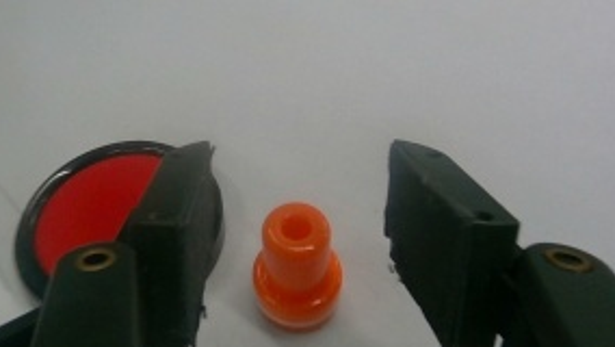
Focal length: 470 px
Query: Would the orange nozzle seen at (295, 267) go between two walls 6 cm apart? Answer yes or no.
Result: yes
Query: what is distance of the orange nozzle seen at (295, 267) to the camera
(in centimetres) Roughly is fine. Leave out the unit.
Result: 13
